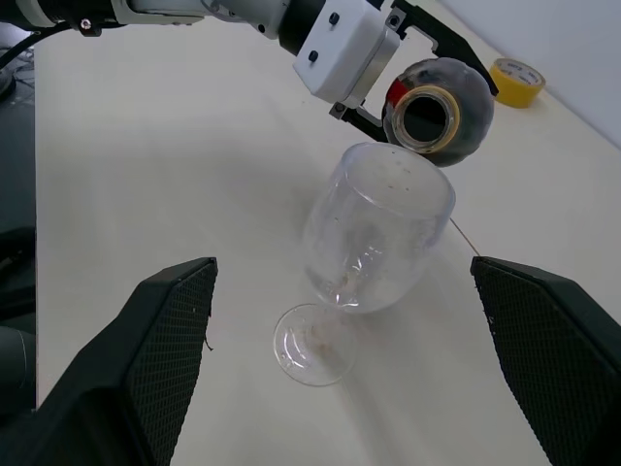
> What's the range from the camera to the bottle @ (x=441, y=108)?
about 0.194 meters
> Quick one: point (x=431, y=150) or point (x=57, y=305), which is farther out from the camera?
point (x=57, y=305)
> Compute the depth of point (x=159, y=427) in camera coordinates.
about 0.066 meters
